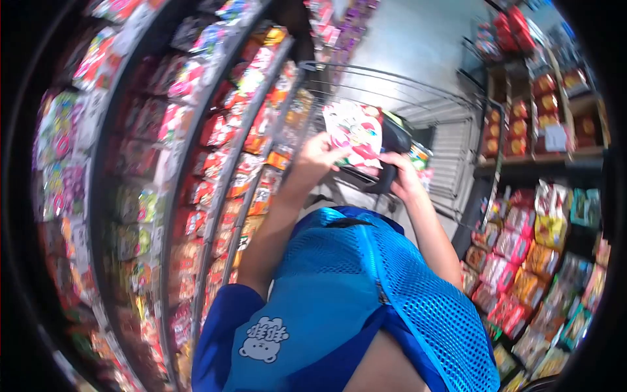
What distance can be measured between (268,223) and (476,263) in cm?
145.8

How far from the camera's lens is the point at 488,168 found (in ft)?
3.440

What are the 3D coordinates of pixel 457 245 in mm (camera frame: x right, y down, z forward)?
(1148, 416, 1222)

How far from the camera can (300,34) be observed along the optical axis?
24.55 inches

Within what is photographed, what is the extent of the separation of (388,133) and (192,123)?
436 millimetres

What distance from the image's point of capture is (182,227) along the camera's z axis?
57.6 centimetres

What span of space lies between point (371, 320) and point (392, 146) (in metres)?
0.313

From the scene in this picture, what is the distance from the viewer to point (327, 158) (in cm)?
35.1

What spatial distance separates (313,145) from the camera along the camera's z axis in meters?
0.364

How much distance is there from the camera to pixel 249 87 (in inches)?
23.35

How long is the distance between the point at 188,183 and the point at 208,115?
229 millimetres

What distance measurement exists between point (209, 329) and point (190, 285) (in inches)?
25.46

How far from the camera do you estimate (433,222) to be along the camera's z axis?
1.134 ft

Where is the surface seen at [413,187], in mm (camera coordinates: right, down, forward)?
(202, -9, 357)

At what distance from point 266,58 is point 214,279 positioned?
41.21 inches

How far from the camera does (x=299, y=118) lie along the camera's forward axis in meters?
1.154

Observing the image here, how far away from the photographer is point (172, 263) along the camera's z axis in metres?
0.558

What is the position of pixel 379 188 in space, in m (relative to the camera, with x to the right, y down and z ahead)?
(0.150, -0.009, 0.422)
